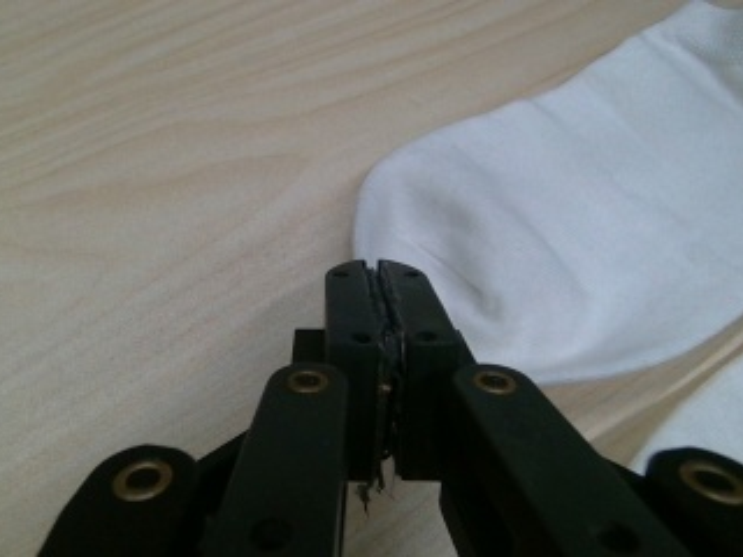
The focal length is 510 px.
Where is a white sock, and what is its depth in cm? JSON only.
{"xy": [602, 212], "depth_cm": 13.2}
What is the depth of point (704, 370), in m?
0.12
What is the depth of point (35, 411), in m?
0.11
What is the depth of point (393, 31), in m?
0.16
